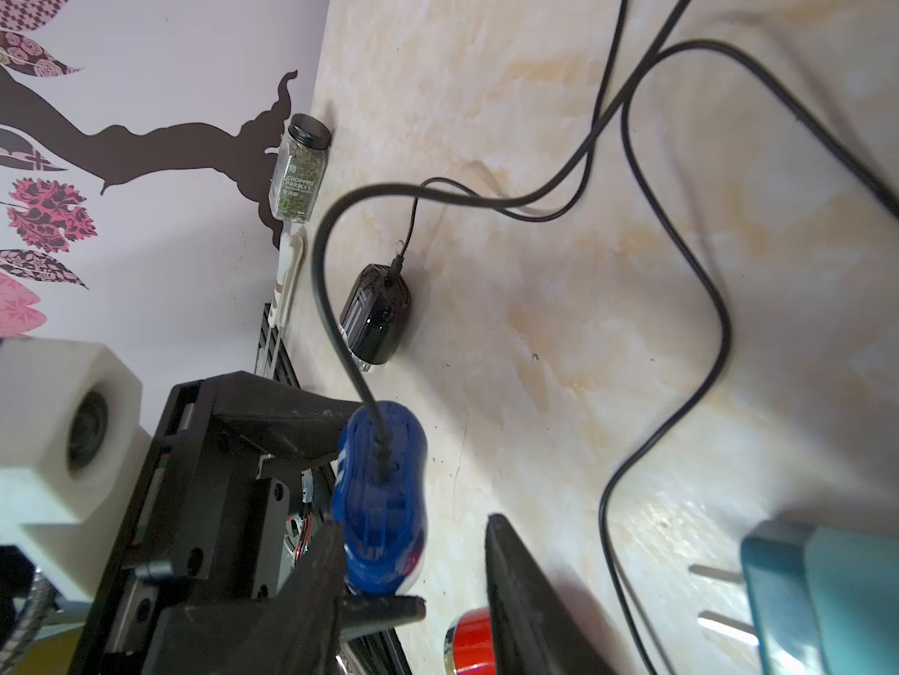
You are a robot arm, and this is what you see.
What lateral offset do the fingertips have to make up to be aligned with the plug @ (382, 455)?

For the plug @ (382, 455): 0.4in to the left.

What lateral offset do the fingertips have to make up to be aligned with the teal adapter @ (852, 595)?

For the teal adapter @ (852, 595): 3.7in to the right.

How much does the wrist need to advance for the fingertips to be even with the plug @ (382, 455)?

Something like 1.0in.

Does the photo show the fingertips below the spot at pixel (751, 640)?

No.

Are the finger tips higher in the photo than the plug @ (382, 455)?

No.

